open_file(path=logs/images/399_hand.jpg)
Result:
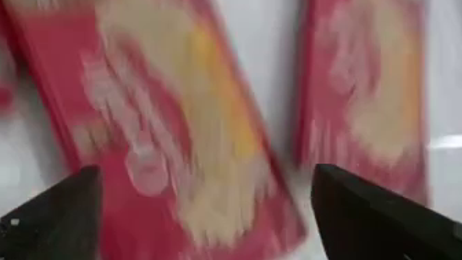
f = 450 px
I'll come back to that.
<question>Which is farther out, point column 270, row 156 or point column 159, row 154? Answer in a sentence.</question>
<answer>Comparing point column 270, row 156 with point column 159, row 154, the object at greater depth is point column 270, row 156.</answer>
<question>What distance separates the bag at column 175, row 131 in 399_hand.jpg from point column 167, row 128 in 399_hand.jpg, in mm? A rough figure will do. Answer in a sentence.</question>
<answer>The distance of the bag at column 175, row 131 in 399_hand.jpg from point column 167, row 128 in 399_hand.jpg is about 3mm.</answer>
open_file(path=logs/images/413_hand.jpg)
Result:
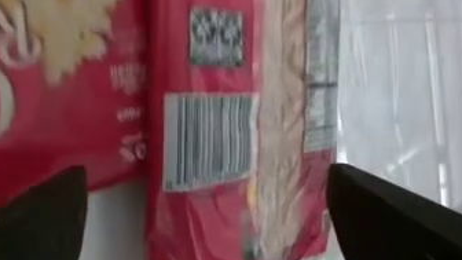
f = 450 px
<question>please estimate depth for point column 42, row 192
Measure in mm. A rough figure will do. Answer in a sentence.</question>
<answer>The image puts point column 42, row 192 at a depth of 83mm.</answer>
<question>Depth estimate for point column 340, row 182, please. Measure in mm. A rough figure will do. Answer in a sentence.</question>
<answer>Measured from the camera, point column 340, row 182 is 105mm away.</answer>
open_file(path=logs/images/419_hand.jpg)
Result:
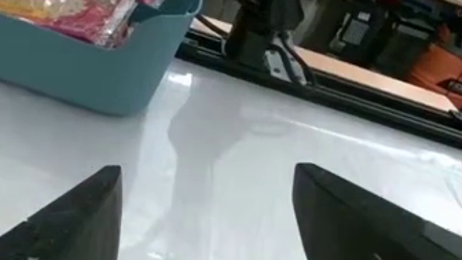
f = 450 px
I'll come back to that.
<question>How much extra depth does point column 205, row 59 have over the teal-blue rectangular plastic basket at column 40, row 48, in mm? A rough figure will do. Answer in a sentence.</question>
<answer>In this image, point column 205, row 59 is behind the teal-blue rectangular plastic basket at column 40, row 48 by roughly 203mm.</answer>
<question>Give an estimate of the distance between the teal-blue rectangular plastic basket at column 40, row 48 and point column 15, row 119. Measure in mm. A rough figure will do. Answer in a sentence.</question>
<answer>The distance from the teal-blue rectangular plastic basket at column 40, row 48 to point column 15, row 119 is 62mm.</answer>
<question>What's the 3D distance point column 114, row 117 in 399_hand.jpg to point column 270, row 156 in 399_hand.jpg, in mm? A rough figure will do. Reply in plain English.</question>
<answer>Straight-line distance, point column 114, row 117 in 399_hand.jpg to point column 270, row 156 in 399_hand.jpg: 68mm.</answer>
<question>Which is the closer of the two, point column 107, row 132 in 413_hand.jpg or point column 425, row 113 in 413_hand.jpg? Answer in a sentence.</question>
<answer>Out of point column 107, row 132 in 413_hand.jpg and point column 425, row 113 in 413_hand.jpg, closest to the camera is point column 107, row 132 in 413_hand.jpg.</answer>
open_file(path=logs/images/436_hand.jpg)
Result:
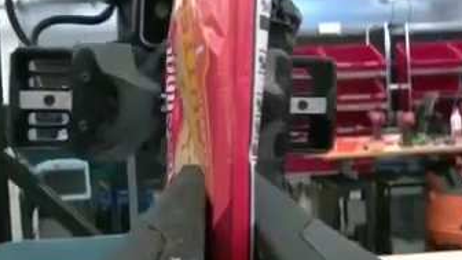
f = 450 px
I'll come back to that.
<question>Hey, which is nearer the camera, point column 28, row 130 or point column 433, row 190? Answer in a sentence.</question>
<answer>Between point column 28, row 130 and point column 433, row 190, the one that comes first in depth is point column 28, row 130.</answer>
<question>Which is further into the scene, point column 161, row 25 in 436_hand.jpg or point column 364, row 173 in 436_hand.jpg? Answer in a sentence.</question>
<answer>Of the two, point column 161, row 25 in 436_hand.jpg and point column 364, row 173 in 436_hand.jpg, the farther is point column 364, row 173 in 436_hand.jpg.</answer>
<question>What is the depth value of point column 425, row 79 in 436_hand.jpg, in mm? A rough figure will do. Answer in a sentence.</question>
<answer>The depth of point column 425, row 79 in 436_hand.jpg is 4228mm.</answer>
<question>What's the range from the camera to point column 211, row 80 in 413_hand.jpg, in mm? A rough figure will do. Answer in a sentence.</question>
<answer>The distance between the lens and point column 211, row 80 in 413_hand.jpg is 116mm.</answer>
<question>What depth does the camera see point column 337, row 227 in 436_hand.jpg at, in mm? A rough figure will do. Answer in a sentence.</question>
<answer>The z-distance from the camera to point column 337, row 227 in 436_hand.jpg is 2752mm.</answer>
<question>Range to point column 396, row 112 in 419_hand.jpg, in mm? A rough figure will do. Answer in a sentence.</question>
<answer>From the lens, point column 396, row 112 in 419_hand.jpg is about 606mm away.</answer>
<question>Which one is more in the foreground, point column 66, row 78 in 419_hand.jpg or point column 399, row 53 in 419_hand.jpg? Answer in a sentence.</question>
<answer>For point column 66, row 78 in 419_hand.jpg versus point column 399, row 53 in 419_hand.jpg, closer to the camera is point column 66, row 78 in 419_hand.jpg.</answer>
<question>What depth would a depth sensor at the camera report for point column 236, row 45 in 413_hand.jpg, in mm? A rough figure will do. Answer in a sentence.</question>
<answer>From the lens, point column 236, row 45 in 413_hand.jpg is about 121mm away.</answer>
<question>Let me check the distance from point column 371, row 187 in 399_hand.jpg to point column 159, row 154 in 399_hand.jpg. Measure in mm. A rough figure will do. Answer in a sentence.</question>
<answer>In the real scene, point column 371, row 187 in 399_hand.jpg and point column 159, row 154 in 399_hand.jpg are separated by 76mm, point to point.</answer>
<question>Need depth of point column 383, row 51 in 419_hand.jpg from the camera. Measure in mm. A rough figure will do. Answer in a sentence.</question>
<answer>Point column 383, row 51 in 419_hand.jpg appears at a camera distance of 2752mm.</answer>
